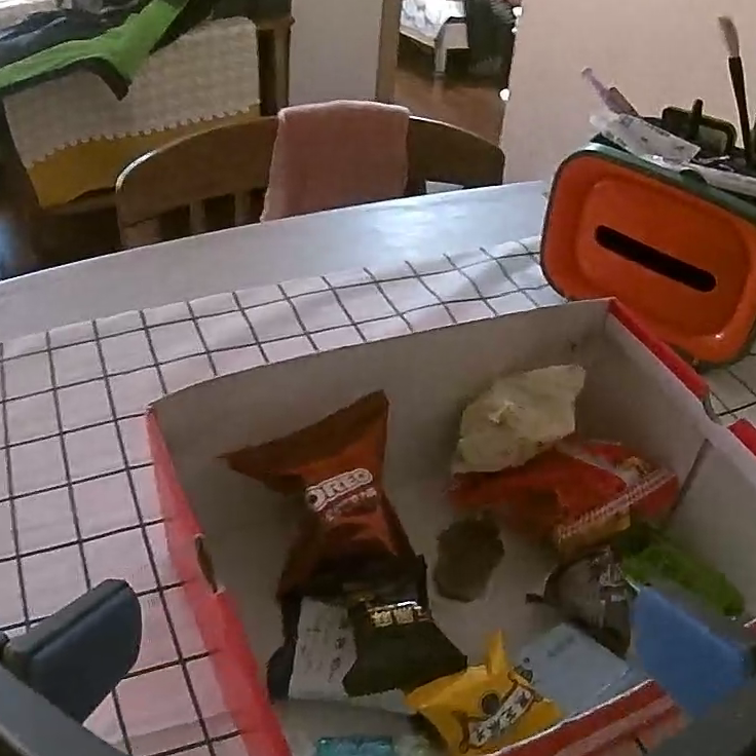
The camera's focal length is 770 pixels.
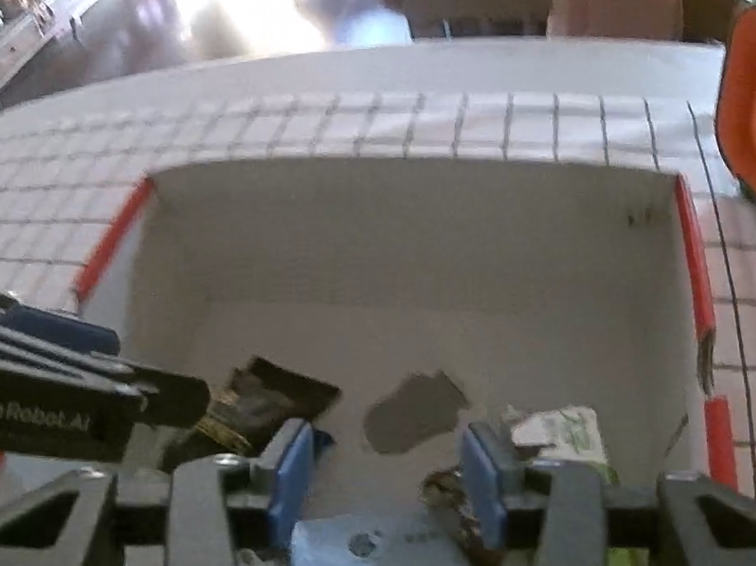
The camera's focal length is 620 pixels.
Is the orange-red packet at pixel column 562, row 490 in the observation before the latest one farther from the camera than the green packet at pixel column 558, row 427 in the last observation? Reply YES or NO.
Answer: YES
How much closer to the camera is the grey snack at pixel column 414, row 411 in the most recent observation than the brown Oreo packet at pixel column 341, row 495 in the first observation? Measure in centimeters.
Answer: 6 cm
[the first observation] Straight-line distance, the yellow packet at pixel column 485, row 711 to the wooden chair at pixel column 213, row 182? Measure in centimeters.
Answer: 69 cm
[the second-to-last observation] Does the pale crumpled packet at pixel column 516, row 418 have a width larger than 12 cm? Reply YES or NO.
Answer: NO
